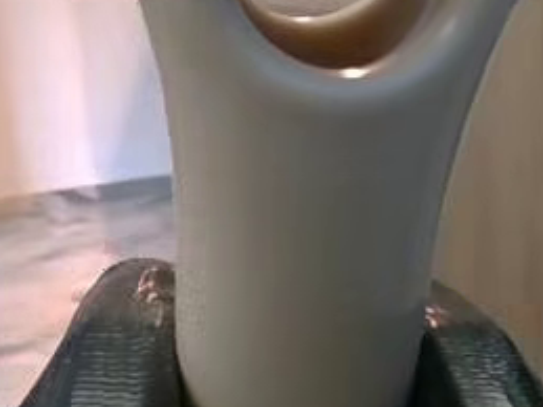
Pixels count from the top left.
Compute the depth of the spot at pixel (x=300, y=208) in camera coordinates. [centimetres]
about 6.1 cm
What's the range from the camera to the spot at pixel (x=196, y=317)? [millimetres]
about 67 mm
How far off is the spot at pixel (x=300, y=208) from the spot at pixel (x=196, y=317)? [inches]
about 0.5 in
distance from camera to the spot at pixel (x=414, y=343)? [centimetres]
about 7.2 cm
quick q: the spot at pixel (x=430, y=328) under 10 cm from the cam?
yes
